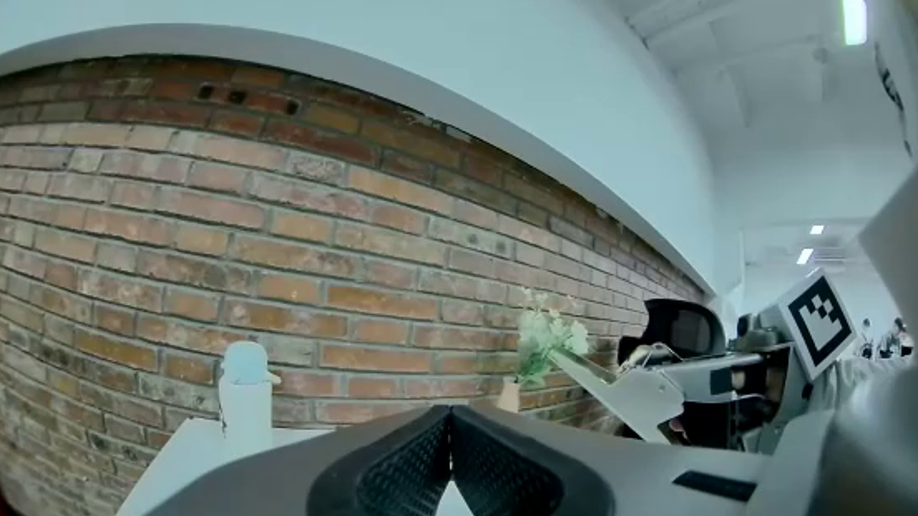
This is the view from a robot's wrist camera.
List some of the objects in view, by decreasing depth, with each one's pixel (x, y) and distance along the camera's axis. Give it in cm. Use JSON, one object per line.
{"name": "green potted plant", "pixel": [542, 329], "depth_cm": 51.7}
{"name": "white bottle", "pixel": [246, 382], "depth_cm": 29.4}

